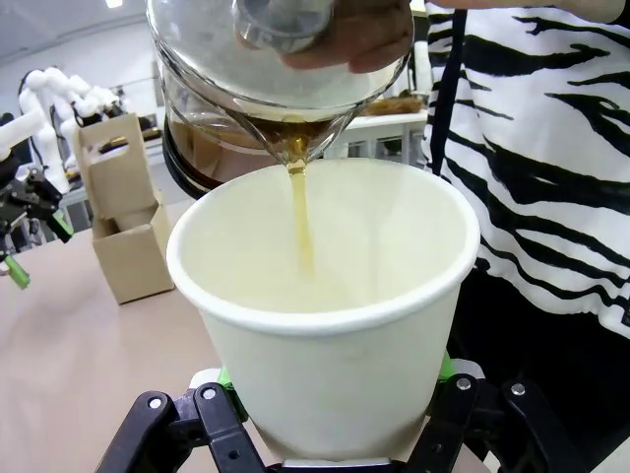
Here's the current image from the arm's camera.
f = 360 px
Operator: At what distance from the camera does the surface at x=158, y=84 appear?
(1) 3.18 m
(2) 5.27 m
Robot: 2
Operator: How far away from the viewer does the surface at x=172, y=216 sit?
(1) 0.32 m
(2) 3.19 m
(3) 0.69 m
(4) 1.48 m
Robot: 3
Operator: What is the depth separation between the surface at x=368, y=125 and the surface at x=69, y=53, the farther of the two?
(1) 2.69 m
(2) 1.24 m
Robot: 1
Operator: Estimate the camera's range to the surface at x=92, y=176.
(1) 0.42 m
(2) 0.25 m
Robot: 1
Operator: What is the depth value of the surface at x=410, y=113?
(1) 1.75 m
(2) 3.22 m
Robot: 1
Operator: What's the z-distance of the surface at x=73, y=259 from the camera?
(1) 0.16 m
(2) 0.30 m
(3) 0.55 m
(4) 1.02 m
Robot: 3
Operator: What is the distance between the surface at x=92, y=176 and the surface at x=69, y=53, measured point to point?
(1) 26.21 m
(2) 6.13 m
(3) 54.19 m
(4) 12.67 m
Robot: 2
